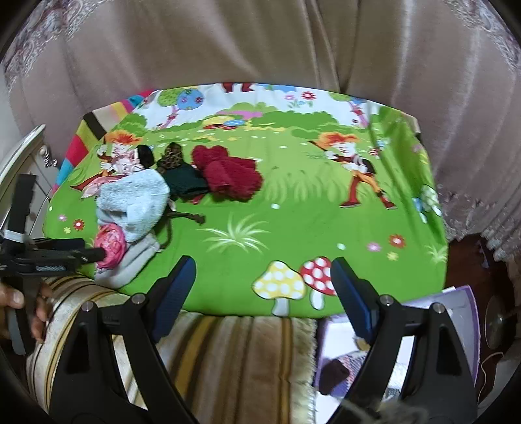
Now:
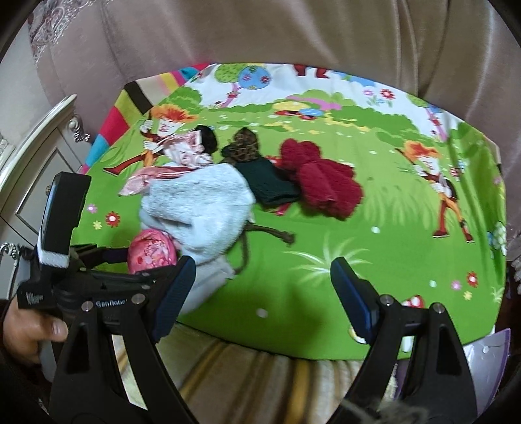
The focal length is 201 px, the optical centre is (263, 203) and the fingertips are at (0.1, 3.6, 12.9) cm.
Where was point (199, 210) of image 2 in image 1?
[131, 201]
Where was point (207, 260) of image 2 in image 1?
[139, 237]
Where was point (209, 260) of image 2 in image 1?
[141, 237]
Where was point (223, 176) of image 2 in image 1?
[147, 176]
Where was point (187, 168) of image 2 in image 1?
[126, 175]
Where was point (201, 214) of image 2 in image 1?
[132, 203]
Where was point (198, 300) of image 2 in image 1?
[135, 270]
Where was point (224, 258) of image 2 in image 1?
[152, 236]
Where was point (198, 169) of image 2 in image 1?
[132, 174]
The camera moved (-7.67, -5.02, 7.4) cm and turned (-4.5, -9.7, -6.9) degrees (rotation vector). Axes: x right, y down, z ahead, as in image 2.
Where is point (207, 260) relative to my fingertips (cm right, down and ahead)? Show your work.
In image 1: (139, 237)
Lens distortion: large, but it mostly cancels out here
With the camera's turn undone = (139, 237) rotated by (4.5, 9.7, 6.9) degrees = (181, 207)
Parallax in y = 207 − 260 = -53 px
Pixels from centre = 207 − 203 = 4 px
Depth = (focal length × move down − pixels from centre × move ahead) / parallax = (201 × (-5.02) − 4 × 7.4) / (-53) = (-1009.02 − 29.6) / (-53) = -1038.62 / (-53) = 19.6 cm
Right of the camera ≈ -5.8 cm
Down from the camera ≈ 5.9 cm
Offset = (right, down, depth) − fingertips = (-5.8, 5.9, 19.6) − (0.1, 3.6, 12.9) = (-5.9, 2.3, 6.7) cm
Would closing now pinch that exact spot? no
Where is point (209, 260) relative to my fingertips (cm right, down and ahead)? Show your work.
In image 1: (141, 237)
Lens distortion: large, but it mostly cancels out here
With the camera's turn undone = (141, 237) rotated by (4.5, 9.7, 6.9) degrees = (182, 207)
Parallax in y = 207 − 260 = -53 px
Pixels from centre = 207 − 203 = 4 px
Depth = (focal length × move down − pixels from centre × move ahead) / parallax = (201 × (-5.02) − 4 × 7.4) / (-53) = (-1009.02 − 29.6) / (-53) = -1038.62 / (-53) = 19.6 cm
Right of the camera ≈ -5.5 cm
Down from the camera ≈ 5.9 cm
Offset = (right, down, depth) − fingertips = (-5.5, 5.9, 19.6) − (0.1, 3.6, 12.9) = (-5.6, 2.3, 6.7) cm
Would closing now pinch that exact spot? no
